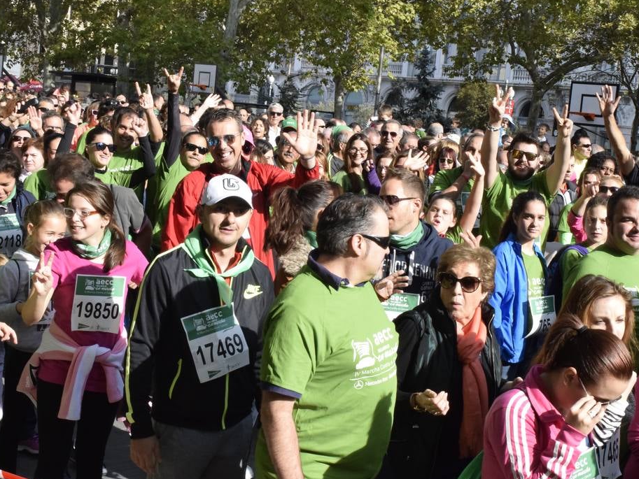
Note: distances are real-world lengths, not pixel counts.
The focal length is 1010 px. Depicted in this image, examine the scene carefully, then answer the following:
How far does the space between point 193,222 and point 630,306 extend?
119 inches

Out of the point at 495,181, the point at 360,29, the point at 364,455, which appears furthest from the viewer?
the point at 360,29

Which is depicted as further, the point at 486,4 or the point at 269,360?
the point at 486,4

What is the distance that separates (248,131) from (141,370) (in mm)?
4791

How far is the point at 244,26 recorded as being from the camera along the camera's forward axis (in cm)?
3564

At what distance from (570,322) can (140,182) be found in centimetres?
483

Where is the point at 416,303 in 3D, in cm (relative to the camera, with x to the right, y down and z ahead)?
(47, 31, 493)

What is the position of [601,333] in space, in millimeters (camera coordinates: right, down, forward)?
(861, 288, 3071)

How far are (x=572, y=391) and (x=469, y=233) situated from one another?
3.44 m

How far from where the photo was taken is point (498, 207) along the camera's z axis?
707 cm

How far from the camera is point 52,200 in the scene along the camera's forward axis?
536cm

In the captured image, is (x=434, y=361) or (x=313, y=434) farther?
(x=434, y=361)

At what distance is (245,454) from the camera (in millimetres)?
4117

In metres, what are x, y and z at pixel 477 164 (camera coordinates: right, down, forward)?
(1.01, -0.48, 6.47)

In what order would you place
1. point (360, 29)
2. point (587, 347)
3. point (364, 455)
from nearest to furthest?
point (587, 347) < point (364, 455) < point (360, 29)

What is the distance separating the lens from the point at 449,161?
10.6 meters

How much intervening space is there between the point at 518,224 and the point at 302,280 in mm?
2620

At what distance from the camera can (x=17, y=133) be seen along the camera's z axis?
31.2ft

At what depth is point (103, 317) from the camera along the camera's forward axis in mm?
4757

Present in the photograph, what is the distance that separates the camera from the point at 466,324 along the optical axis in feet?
14.2

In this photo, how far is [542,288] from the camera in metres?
5.70

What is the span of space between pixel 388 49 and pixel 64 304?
28408 millimetres

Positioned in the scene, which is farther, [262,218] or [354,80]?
[354,80]
